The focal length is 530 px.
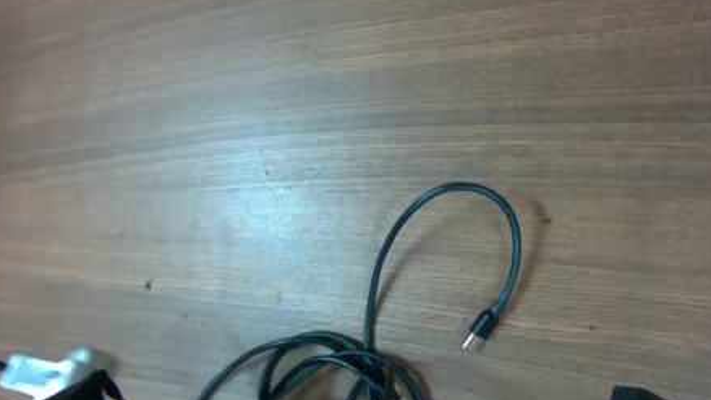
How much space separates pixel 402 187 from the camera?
416mm

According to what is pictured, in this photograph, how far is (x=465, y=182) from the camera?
395 mm

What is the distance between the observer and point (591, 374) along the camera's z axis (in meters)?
0.338

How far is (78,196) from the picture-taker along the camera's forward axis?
0.575 metres

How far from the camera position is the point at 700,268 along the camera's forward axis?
1.057 ft

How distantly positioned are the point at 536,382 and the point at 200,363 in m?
0.291

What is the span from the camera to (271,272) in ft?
1.492

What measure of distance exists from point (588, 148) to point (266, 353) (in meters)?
0.302

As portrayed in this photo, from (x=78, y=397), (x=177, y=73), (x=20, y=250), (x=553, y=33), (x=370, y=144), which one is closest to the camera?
(x=78, y=397)

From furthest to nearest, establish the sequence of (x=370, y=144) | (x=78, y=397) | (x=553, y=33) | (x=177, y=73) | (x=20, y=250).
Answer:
(x=20, y=250)
(x=177, y=73)
(x=370, y=144)
(x=553, y=33)
(x=78, y=397)

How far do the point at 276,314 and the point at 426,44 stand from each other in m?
0.257

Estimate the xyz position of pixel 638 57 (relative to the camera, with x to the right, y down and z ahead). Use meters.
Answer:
(0.194, -0.097, 0.358)

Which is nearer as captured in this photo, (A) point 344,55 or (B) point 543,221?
(B) point 543,221

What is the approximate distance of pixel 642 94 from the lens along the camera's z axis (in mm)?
353

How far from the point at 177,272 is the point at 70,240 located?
0.157m

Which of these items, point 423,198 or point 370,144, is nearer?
point 423,198

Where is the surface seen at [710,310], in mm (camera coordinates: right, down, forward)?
(219, 68, 316)

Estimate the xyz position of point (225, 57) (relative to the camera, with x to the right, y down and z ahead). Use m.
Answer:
(-0.125, -0.138, 0.517)

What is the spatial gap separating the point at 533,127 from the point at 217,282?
11.82 inches

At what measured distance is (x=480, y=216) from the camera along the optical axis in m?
0.387

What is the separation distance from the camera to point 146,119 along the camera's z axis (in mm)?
549

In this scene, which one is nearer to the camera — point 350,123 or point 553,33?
point 553,33

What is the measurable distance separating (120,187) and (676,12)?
51.4 cm
